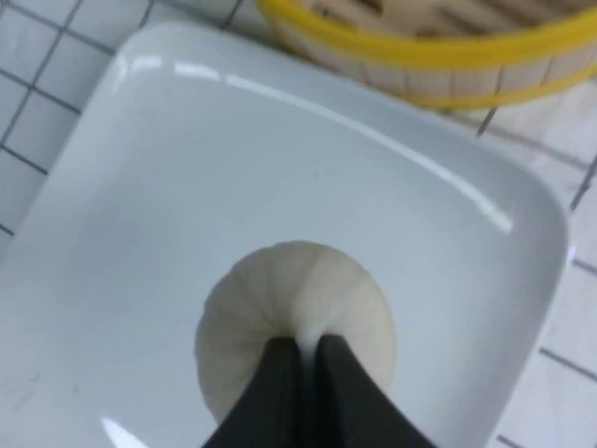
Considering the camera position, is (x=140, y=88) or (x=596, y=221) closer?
(x=596, y=221)

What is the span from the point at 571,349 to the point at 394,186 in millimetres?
109

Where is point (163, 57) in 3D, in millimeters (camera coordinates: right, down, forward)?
(-85, -105, 355)

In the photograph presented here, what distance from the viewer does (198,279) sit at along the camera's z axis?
300 millimetres

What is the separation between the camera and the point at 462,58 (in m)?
0.26

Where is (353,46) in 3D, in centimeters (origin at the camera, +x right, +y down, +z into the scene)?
(2.6, -8.4, 27.0)

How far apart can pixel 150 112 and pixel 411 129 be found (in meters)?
0.16

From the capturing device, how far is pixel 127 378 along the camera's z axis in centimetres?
29.9

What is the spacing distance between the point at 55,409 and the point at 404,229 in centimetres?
21.4

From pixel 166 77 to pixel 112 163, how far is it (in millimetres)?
63

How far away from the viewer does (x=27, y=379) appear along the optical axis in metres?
0.33

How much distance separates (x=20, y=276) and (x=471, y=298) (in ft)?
0.87

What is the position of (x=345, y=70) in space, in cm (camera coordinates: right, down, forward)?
(2.5, -8.0, 29.8)

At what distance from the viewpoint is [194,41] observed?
0.35m

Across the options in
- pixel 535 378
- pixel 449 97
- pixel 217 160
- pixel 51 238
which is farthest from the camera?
pixel 51 238

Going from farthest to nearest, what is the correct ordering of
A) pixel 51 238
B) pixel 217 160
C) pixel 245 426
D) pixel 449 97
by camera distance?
pixel 51 238 > pixel 217 160 > pixel 449 97 > pixel 245 426

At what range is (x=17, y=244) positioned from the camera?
35.1cm

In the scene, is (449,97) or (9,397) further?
(9,397)

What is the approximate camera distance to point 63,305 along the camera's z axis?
32.7cm

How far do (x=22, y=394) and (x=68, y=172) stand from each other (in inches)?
5.35

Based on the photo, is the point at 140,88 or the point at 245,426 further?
the point at 140,88

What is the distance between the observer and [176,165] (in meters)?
0.32

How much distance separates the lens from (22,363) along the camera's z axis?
33.1 centimetres
